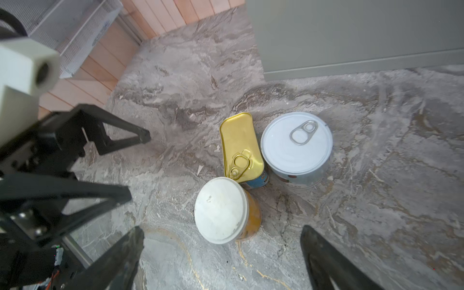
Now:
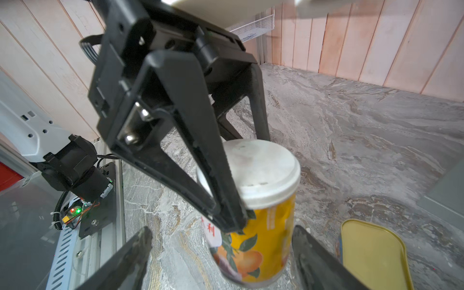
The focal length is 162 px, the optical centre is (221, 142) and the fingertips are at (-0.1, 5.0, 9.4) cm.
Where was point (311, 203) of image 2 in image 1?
[214, 128]
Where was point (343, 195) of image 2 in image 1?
[229, 107]
